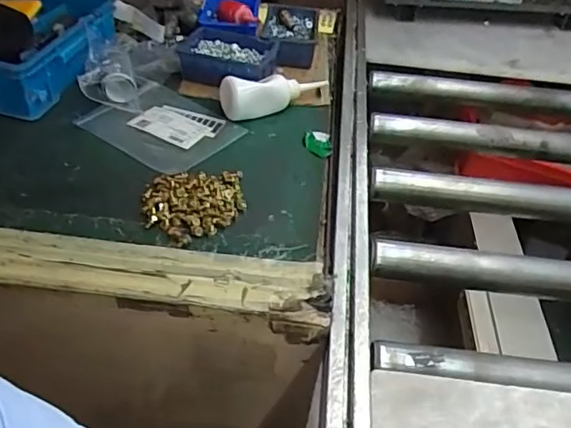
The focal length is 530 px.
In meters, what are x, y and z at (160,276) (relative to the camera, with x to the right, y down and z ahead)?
(-0.131, 0.065, 0.553)

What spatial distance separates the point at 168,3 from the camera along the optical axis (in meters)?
1.011

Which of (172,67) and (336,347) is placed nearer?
(336,347)

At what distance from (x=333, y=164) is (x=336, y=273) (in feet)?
0.653

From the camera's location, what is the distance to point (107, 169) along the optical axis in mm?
694

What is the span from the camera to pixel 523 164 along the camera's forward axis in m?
1.032

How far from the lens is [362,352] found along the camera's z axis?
0.518 m

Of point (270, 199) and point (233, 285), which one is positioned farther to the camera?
point (270, 199)

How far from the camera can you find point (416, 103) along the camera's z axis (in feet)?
3.307

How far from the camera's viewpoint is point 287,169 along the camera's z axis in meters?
0.714

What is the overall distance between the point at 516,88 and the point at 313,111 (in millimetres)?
434

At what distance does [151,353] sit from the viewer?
1.958ft

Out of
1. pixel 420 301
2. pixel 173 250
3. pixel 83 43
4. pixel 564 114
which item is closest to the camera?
pixel 173 250

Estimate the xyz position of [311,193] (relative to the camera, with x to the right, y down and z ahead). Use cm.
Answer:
(3.4, -2.6, 68.2)

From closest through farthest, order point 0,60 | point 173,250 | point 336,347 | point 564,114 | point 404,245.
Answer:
1. point 336,347
2. point 173,250
3. point 404,245
4. point 0,60
5. point 564,114

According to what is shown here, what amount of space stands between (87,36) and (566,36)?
1.007 meters

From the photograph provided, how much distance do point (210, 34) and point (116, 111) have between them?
0.228m

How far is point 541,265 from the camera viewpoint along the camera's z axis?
25.17 inches

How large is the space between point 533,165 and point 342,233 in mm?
576

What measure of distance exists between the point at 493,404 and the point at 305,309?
0.631ft

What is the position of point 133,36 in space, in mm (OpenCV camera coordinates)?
(-277, -325, 969)

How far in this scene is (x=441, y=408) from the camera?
475 millimetres

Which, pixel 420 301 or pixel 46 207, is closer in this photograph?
pixel 46 207
